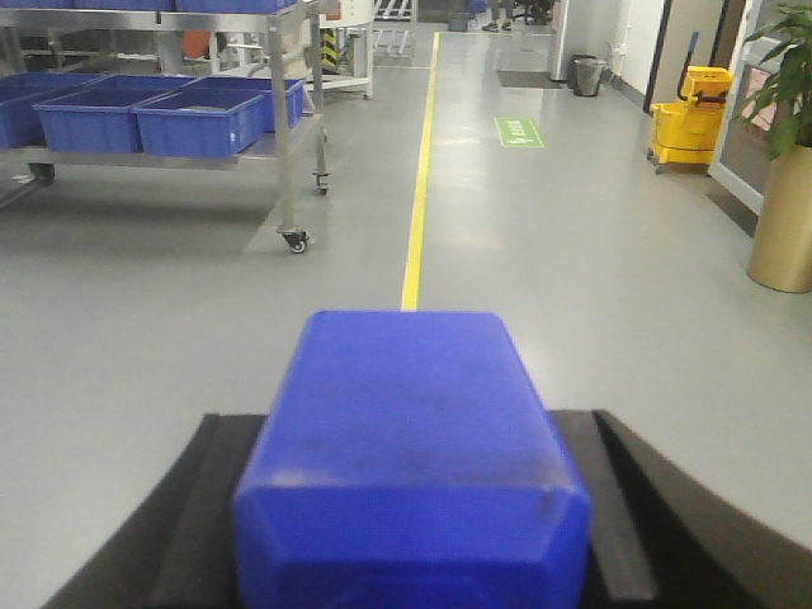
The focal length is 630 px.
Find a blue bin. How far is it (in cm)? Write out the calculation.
Position in the image: (410, 481)
Opposite edges: (249, 460), (571, 460)
Apparent size = 571 - 249 = 322 px
Actual size ≈ 4.0 cm
Depth = focal length × actual size / apparent size = 630 × 4.0 / 322 = 7.8 cm
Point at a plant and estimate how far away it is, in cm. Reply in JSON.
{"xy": [788, 88], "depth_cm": 206.7}
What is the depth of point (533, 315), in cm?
216.3
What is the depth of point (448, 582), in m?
0.068
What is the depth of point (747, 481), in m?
1.499
